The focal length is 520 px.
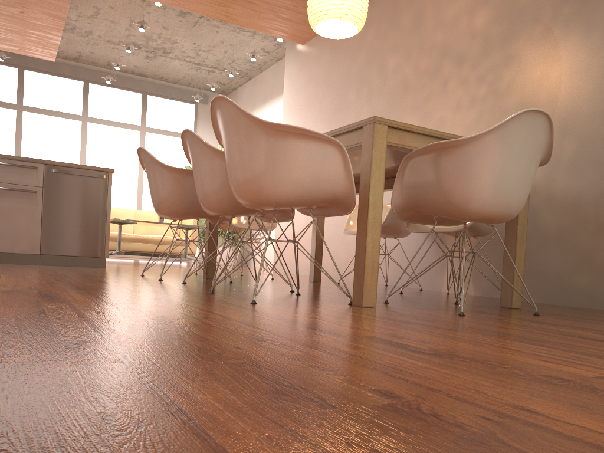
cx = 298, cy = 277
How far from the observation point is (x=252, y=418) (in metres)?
0.61

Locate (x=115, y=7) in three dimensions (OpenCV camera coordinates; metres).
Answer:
(-2.45, -3.61, 6.98)

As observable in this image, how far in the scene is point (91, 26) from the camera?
762 centimetres

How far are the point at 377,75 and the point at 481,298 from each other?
2.63 meters

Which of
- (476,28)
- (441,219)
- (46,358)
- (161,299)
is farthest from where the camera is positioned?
(476,28)

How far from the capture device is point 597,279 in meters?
3.08

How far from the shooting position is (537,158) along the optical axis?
228 cm

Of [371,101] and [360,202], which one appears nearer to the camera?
[360,202]

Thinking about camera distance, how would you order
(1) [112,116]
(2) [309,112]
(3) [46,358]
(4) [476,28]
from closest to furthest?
(3) [46,358]
(4) [476,28]
(2) [309,112]
(1) [112,116]

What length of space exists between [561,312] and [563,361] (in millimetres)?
1700

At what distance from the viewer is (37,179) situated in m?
4.40

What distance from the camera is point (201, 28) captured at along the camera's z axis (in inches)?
293

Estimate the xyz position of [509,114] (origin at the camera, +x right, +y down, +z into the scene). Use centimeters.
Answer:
(149, -115, 367)

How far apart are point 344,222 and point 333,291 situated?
90.3 inches

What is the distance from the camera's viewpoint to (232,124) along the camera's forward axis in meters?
2.20

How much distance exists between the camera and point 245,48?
8.06m

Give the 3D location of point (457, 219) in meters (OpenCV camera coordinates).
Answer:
(0.72, -0.26, 2.35)

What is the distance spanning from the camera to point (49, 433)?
522mm

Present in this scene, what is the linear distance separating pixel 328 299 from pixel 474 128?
2218 millimetres

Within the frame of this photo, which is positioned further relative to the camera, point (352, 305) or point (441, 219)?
point (441, 219)

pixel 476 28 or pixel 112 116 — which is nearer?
pixel 476 28

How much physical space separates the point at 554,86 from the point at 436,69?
3.88ft

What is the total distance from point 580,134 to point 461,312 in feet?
5.99
